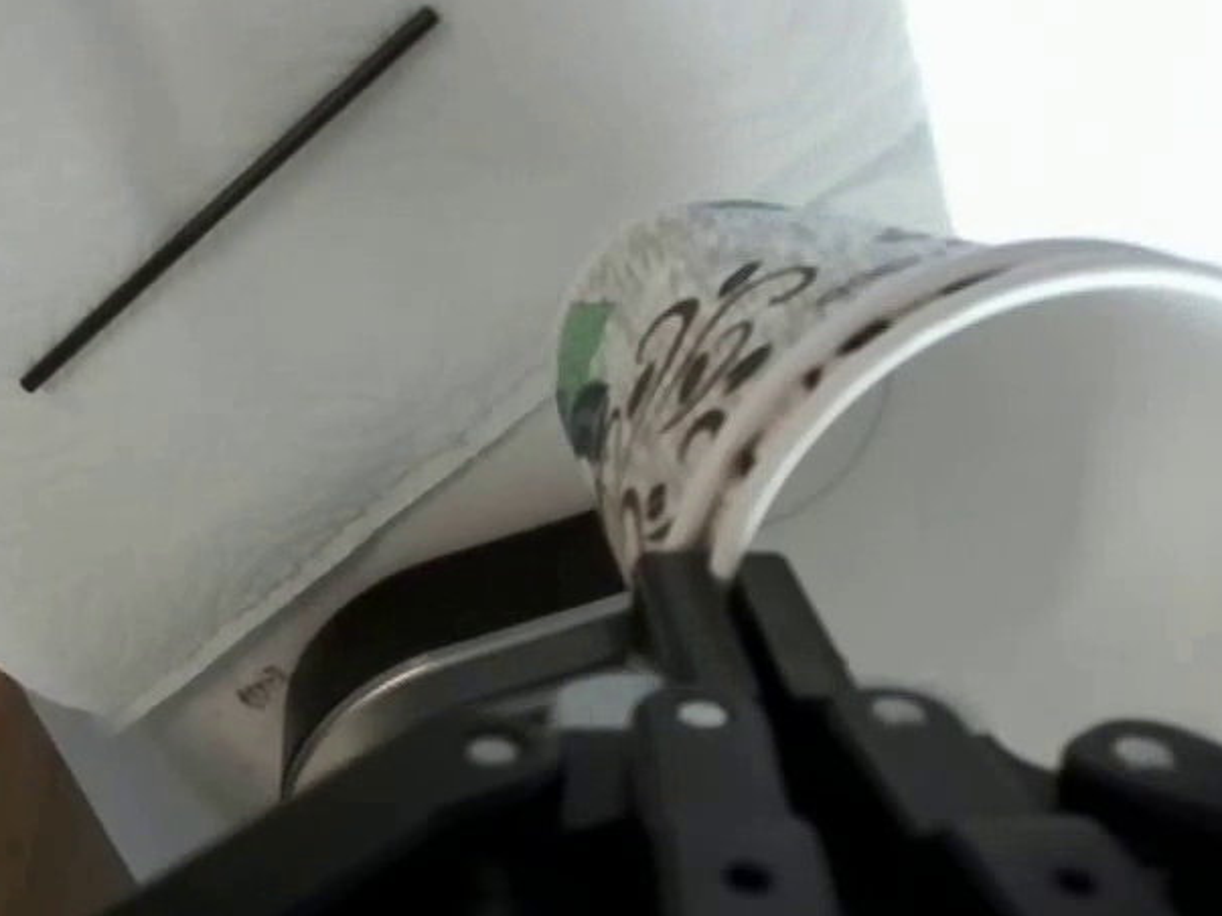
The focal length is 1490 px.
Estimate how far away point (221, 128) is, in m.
0.297
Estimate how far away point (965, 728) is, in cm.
12.7
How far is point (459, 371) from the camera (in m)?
0.331
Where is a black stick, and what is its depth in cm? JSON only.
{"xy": [422, 21], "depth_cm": 28.5}
